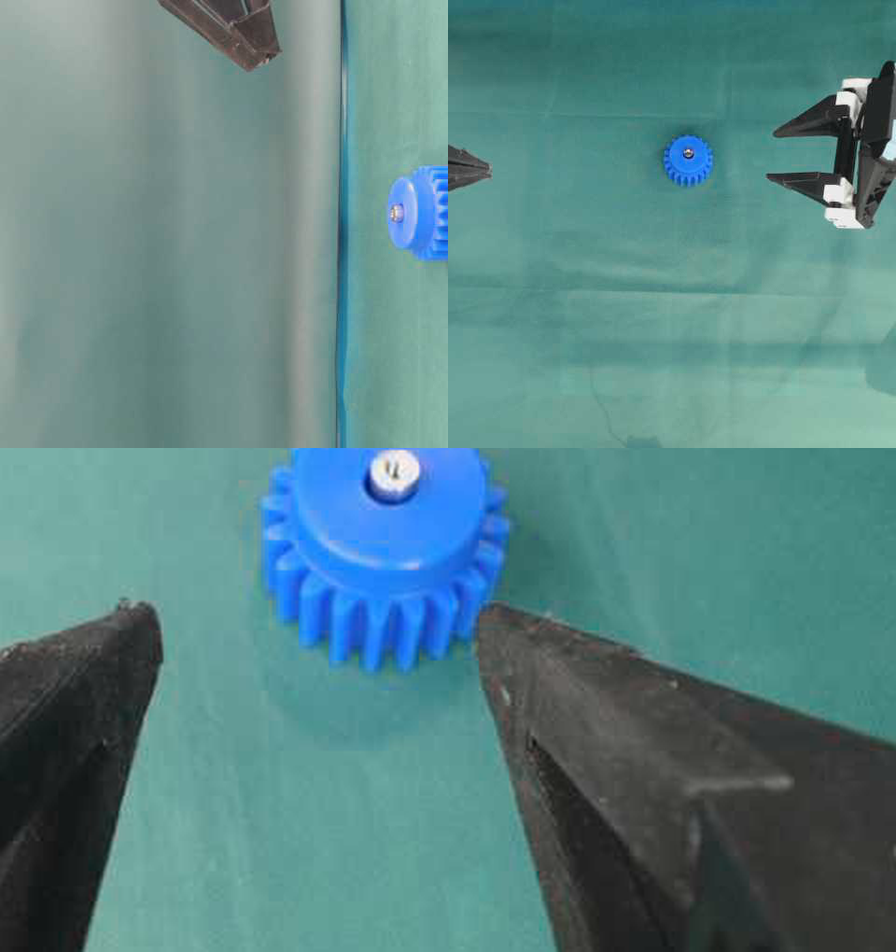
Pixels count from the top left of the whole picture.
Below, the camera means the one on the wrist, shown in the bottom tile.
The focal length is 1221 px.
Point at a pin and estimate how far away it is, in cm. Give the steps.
Pixel: (394, 469)
Endpoints: (368, 475), (419, 475)
Size in pixels = 419 − 368 = 51 px
True size ≈ 1.2 cm
Depth = focal length × true size ÷ size in pixels = 1221 × 1.2 ÷ 51 = 28.7 cm
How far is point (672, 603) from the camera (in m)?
0.34
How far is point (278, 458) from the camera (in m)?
0.36
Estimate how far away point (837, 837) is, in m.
0.08
